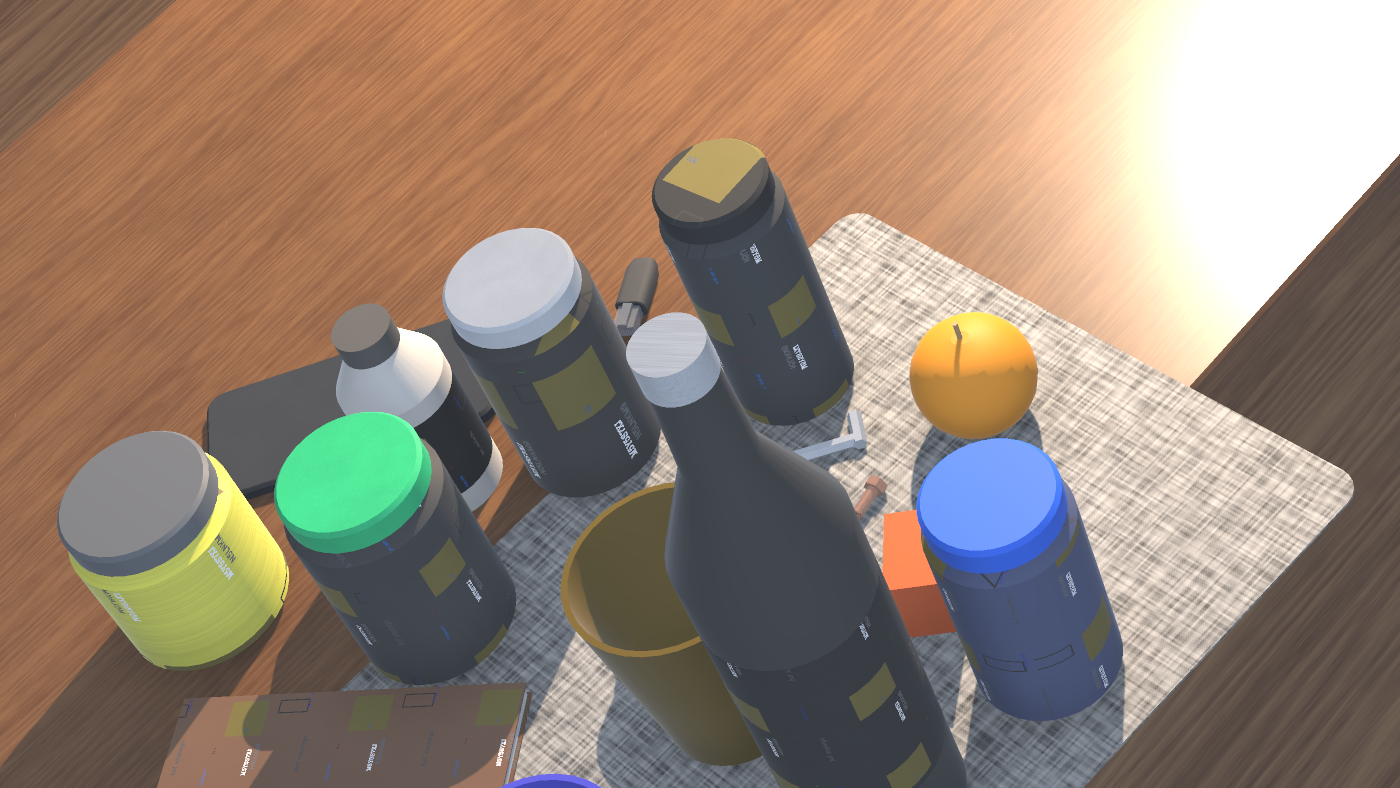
- I'm trying to tell which is farther from the camera, the bottle located at 786,588 or the jar located at 172,550. Reply in plain English.
- Comparing how far the bottle located at 786,588 and the jar located at 172,550 are from the camera, the farther is the jar.
- So how far is the jar located at 172,550 from the point at 850,481? In feet, please. Reply in plain English.
- Between the jar located at 172,550 and the point at 850,481, the distance is 1.1 ft.
- Say how much deeper the plug located at 635,294 sits than the point at 897,774. In feet, please. Reply in plain English.
- The distance from the camera to the plug located at 635,294 exceeds that to the point at 897,774 by 1.0 ft.
- depth of the point at 115,707
In feet, please. Reply in plain English.
- From the viewpoint of this photo, the point at 115,707 is 4.5 ft away.
- Please tell me the depth of the point at 797,395 as seen from the camera. In feet, please. Reply in plain English.
- Seen from the camera, the point at 797,395 lies at a depth of 4.3 ft.
- What is the Euclidean distance between the point at 115,707 and the bottle located at 786,588? In feet, please. Reply in plain English.
- Taking depth into account, the point at 115,707 and the bottle located at 786,588 are 1.5 ft apart.
